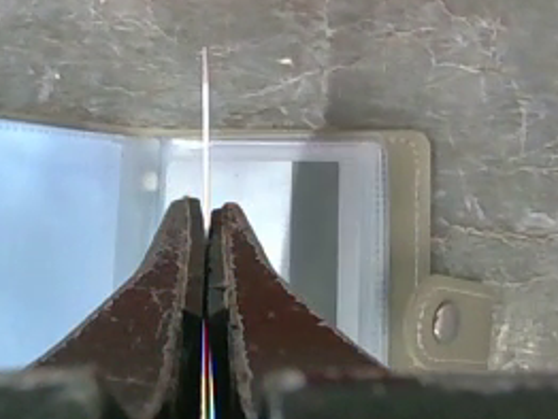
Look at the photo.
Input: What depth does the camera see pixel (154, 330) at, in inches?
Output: 3.6 in
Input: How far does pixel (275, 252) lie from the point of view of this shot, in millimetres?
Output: 238 mm
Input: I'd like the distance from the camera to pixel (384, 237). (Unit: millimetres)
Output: 236 mm
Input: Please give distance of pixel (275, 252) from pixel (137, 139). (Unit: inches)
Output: 2.0 in
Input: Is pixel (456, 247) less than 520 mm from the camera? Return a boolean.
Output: True
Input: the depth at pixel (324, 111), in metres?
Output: 0.240 m
